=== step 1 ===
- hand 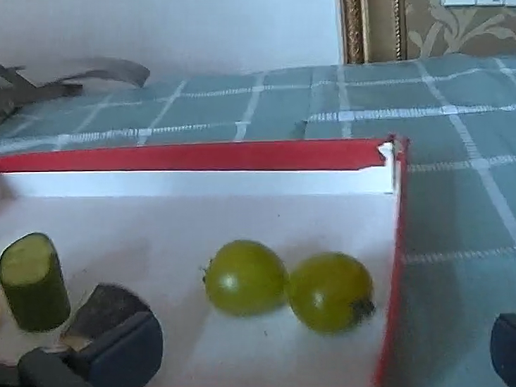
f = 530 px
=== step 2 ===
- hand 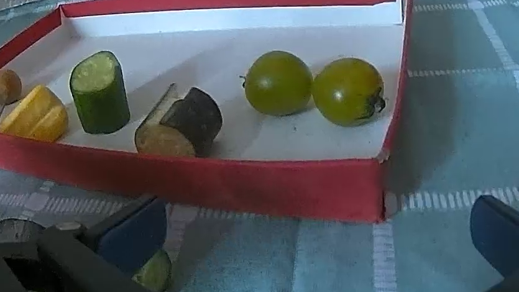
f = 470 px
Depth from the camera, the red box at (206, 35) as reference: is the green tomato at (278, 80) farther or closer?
closer

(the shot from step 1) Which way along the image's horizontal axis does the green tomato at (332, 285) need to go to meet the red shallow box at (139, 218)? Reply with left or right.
left

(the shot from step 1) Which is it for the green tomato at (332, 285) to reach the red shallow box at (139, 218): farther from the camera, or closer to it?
farther

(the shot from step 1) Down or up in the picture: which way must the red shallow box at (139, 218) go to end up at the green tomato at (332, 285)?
down

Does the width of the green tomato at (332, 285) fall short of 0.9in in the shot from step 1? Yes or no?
no

